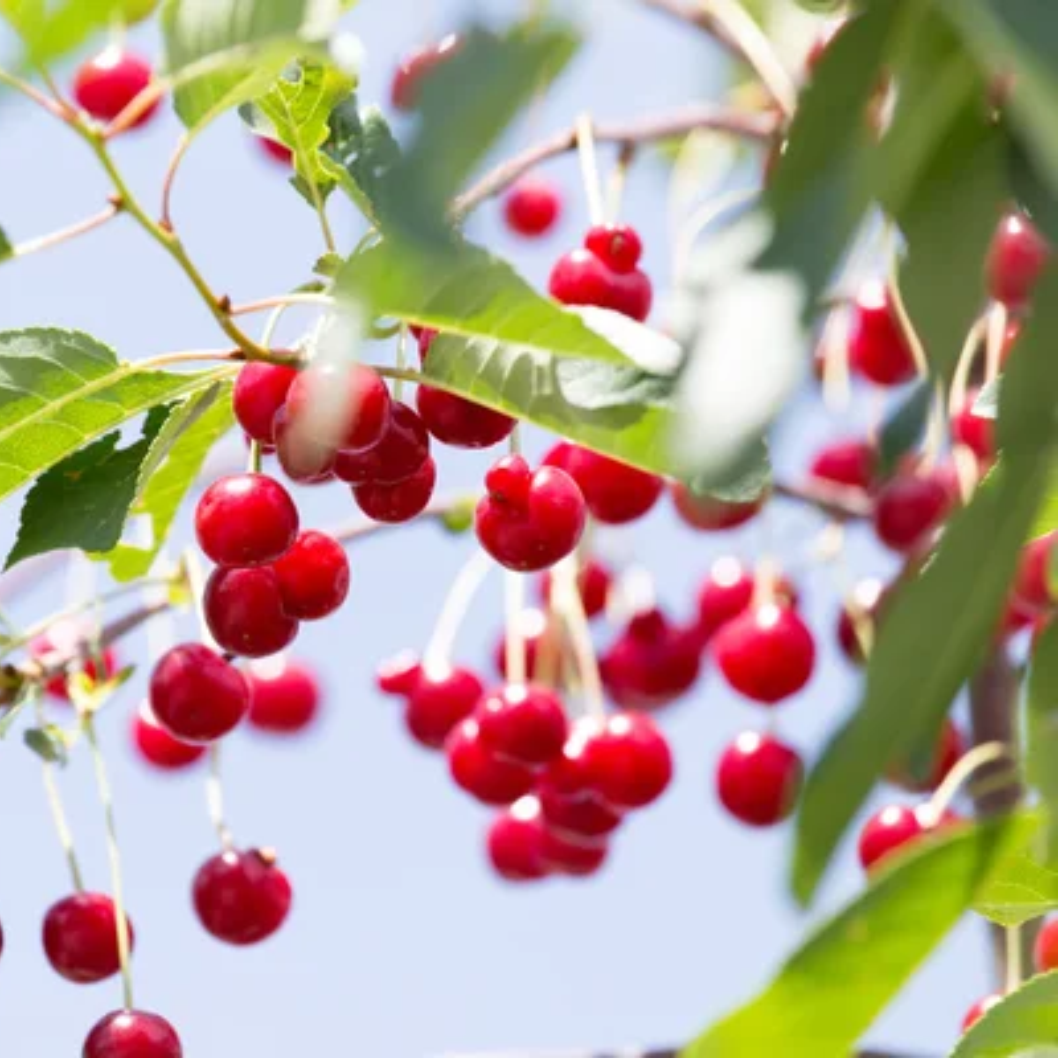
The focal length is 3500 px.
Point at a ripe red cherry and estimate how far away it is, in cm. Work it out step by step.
Pixel: (607, 482)
Edge pixels: (546, 453), (651, 506)
Size in the image = √((651 - 546)² + (506 - 453)²) = 118 px
Real size ≈ 2.0 cm
Distance = focal length · real size / size in the image = 3500 · 2.0 / 118 = 59.3 cm
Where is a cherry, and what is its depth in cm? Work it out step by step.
Pixel: (527, 514)
Edge pixels: (498, 461), (556, 562)
Size in the image = √((556 - 498)² + (562 - 461)²) = 116 px
Real size ≈ 1.9 cm
Distance = focal length · real size / size in the image = 3500 · 1.9 / 116 = 57.3 cm
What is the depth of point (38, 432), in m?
0.548
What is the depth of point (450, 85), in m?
0.379
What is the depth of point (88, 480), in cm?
57.0
